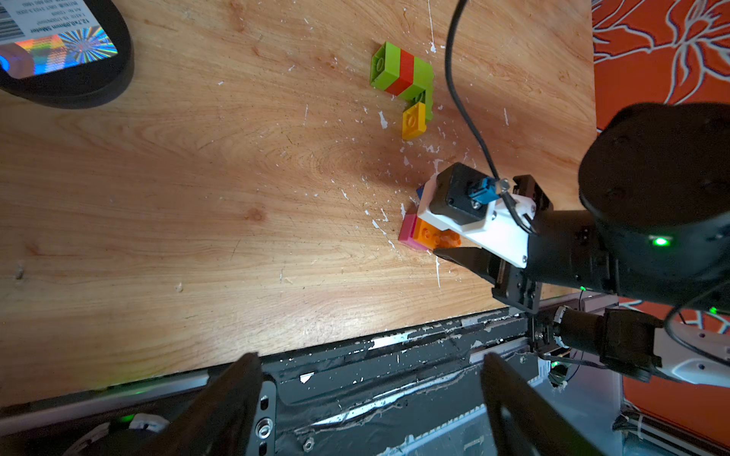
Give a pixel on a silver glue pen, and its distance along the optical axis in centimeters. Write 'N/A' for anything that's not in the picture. N/A
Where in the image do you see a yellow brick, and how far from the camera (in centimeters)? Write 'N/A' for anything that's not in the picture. 413,120, 30cm
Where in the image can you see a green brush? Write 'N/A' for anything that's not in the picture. N/A
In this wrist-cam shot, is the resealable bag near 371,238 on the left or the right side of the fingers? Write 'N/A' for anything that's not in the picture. N/A
